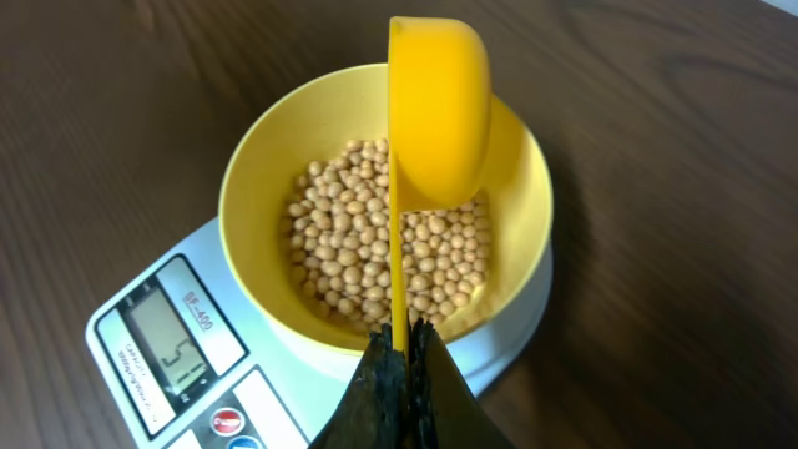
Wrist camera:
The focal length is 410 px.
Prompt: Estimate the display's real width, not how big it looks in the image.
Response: 19 mm

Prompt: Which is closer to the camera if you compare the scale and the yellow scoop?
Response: the yellow scoop

